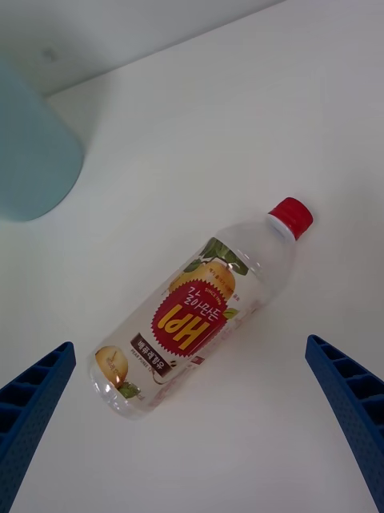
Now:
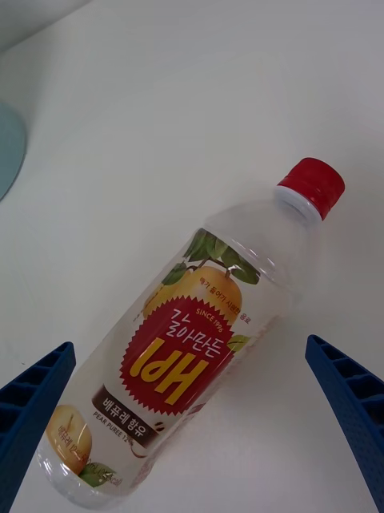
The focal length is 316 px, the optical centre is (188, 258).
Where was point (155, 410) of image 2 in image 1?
[171, 352]
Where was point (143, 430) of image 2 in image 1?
[162, 364]
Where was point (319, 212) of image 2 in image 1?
[294, 235]
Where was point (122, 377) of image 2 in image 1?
[152, 327]
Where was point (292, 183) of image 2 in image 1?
[277, 214]
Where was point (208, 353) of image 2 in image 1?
[210, 317]
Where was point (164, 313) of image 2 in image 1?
[183, 289]
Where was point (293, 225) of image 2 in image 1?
[276, 242]
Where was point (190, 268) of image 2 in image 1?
[203, 262]
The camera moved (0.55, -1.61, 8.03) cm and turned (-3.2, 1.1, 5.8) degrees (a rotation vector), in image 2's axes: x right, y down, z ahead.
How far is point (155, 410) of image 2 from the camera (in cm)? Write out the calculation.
Match in image 1: (171, 352)
Lens distortion: small
Corrected for the turn = (171, 352) rotated by (3.2, -1.1, -5.8) degrees = (174, 335)
Disparity in y = 335 − 410 = -75 px
Pixels from centre = 335 − 258 = 77 px
Depth = (focal length × move down − pixels from centre × move ahead) ÷ disparity = (316 × (-1.61) − 77 × 8.03) ÷ (-75) = (-508.76 − 618.31) ÷ (-75) = -1127.07 ÷ (-75) = 15.0 cm
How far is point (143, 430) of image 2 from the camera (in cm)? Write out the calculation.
Match in image 1: (162, 364)
Lens distortion: small
Corrected for the turn = (162, 364) rotated by (3.2, -1.1, -5.8) degrees = (166, 347)
Disparity in y = 347 − 430 = -83 px
Pixels from centre = 347 − 258 = 89 px
Depth = (focal length × move down − pixels from centre × move ahead) ÷ disparity = (316 × (-1.61) − 89 × 8.03) ÷ (-83) = (-508.76 − 714.67) ÷ (-83) = -1223.43 ÷ (-83) = 14.7 cm
